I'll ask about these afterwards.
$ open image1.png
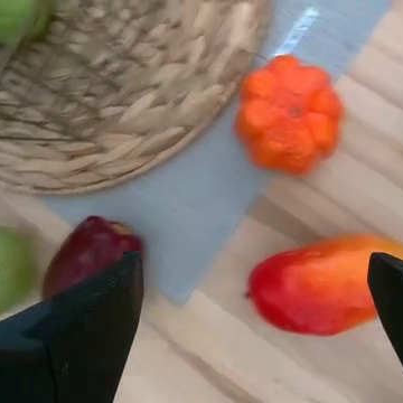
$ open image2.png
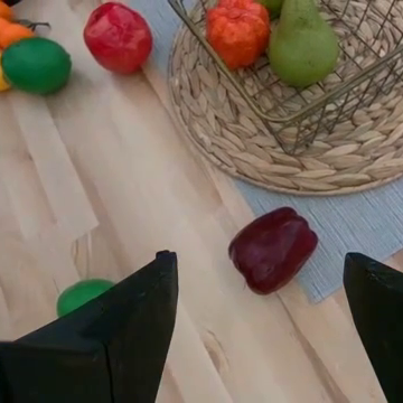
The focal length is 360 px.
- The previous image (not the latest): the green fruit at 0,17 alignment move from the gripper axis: 7.0 in to the left / 3.6 in up
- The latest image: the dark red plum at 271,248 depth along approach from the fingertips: 7.8 in
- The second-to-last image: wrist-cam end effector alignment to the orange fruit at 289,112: 1.1 in to the right / 1.2 in up
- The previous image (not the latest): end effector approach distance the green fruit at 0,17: 7.8 in
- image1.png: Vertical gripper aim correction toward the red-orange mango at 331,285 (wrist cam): Down
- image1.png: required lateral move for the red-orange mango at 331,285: Right
